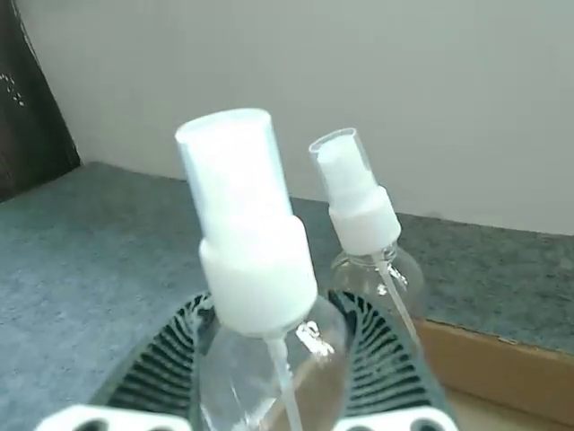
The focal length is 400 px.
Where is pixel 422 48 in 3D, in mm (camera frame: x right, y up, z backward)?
(87, 117, -283)

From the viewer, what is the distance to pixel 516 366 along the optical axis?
0.597 ft

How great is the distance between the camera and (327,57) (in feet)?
1.063

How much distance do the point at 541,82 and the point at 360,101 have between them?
0.126 m

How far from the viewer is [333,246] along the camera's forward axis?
0.334 m

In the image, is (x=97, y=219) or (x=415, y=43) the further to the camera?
(x=97, y=219)

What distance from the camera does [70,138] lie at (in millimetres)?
587

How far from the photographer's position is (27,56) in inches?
20.68

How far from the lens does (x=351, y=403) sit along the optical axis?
0.264 feet

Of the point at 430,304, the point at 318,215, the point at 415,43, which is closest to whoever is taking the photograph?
the point at 430,304

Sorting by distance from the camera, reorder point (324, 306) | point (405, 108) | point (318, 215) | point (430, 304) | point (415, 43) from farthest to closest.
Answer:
point (318, 215), point (405, 108), point (415, 43), point (430, 304), point (324, 306)

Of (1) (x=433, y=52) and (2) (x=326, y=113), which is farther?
(2) (x=326, y=113)

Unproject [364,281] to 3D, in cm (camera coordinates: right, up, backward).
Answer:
(2.6, -2.5, -15.6)

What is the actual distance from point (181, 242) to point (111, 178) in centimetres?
22.5

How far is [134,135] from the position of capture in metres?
0.509

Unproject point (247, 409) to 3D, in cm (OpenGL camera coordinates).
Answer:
(-1.1, -4.5, -9.4)

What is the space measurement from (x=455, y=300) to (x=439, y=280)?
21 millimetres

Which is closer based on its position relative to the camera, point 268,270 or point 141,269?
point 268,270

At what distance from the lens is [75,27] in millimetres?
464

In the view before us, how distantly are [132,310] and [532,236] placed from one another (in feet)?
1.002

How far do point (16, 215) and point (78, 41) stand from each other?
0.219 metres

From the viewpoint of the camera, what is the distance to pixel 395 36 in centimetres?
28.8

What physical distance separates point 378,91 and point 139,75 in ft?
0.915
